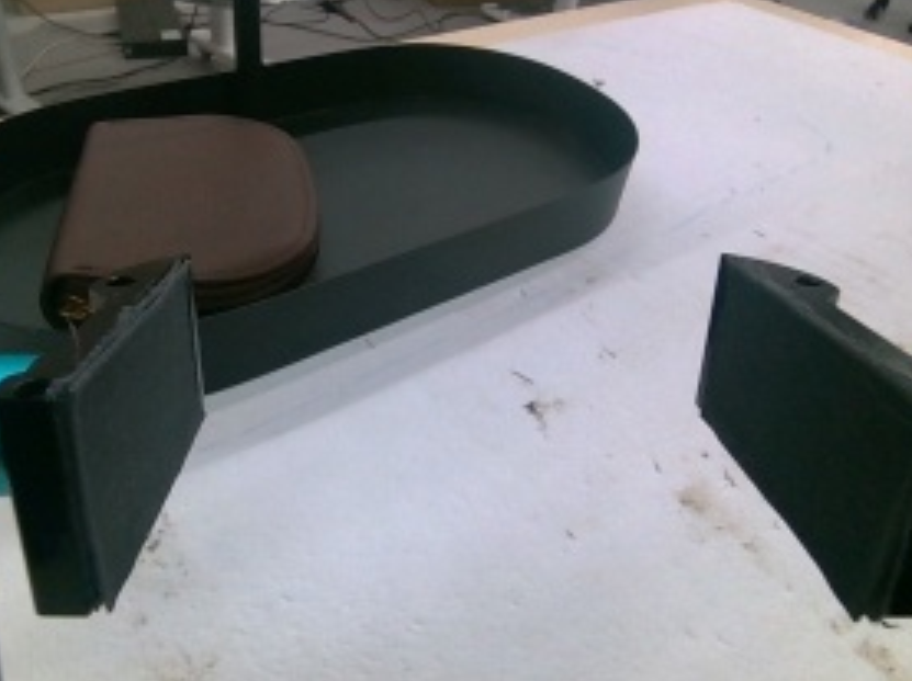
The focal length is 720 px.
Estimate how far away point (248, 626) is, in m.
0.163
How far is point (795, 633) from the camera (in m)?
0.170
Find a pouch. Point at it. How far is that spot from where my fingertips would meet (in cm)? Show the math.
Where the fingertips would meet: at (449, 340), depth ≈ 11.4 cm
Pouch: at (189, 212), depth ≈ 24.3 cm
Ahead = object depth - fingertip depth = 24.3 - 11.4 = 12.9 cm
Right of the fingertips ≈ -7.8 cm
Down from the fingertips ≈ -3.5 cm
Total distance = √(ahead² + right² + down²) = √(12.9² + (-7.8)² + (-3.5)²) = 15.5 cm
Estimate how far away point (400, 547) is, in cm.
18.1
